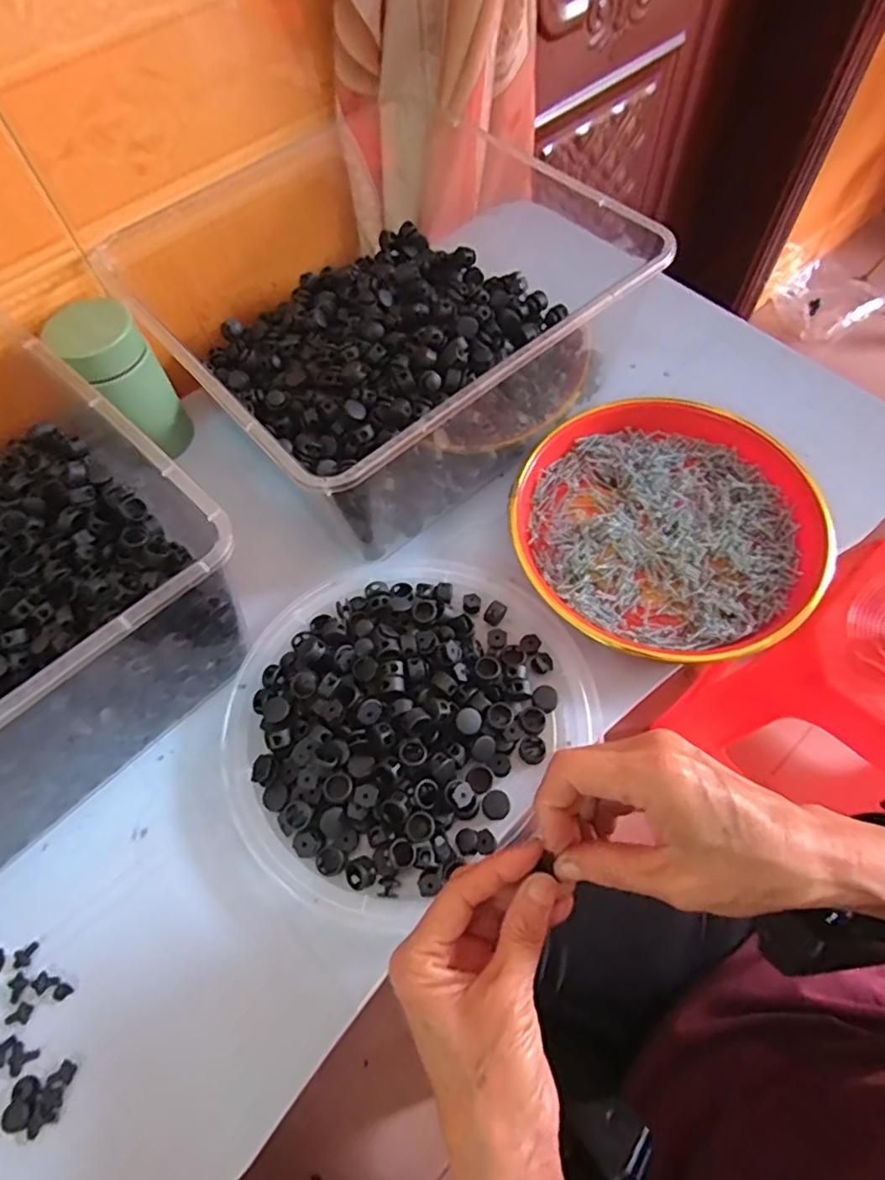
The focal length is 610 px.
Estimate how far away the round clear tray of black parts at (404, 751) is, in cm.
39.6
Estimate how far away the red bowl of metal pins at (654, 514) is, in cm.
45.1
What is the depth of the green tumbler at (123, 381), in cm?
48.0
